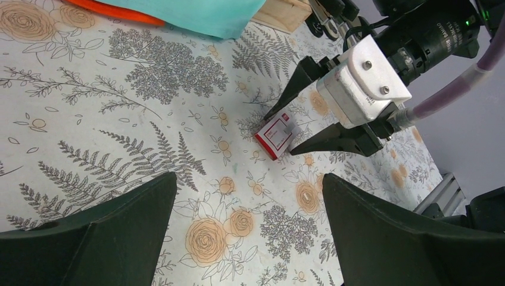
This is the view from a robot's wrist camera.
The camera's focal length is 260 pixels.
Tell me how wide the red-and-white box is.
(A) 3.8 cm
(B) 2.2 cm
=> A
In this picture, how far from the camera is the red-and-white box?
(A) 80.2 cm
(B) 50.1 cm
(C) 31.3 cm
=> C
